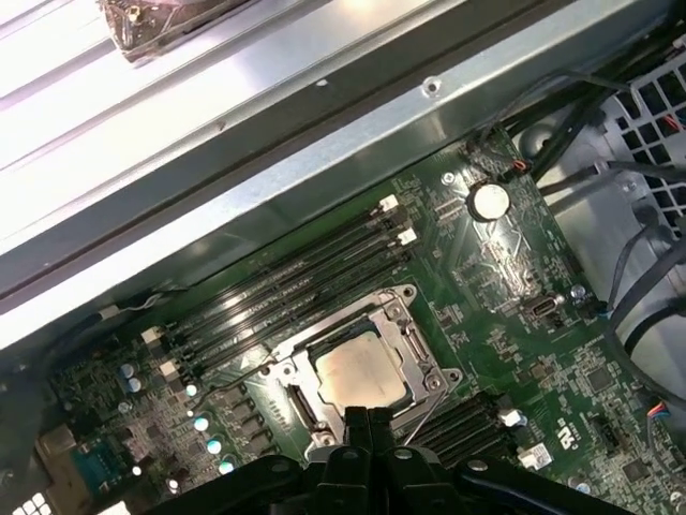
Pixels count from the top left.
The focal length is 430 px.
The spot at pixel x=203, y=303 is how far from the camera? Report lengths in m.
Close to 0.244 m.

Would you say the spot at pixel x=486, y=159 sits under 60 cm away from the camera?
Yes.

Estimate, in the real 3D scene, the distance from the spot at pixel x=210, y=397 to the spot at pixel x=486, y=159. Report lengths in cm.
Roughly 21.1 cm in a straight line.

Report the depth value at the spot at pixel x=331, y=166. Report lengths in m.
0.099 m.

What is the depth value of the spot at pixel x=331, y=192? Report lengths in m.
Roughly 0.205 m from the viewpoint.

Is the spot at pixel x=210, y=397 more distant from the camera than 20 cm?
Yes.

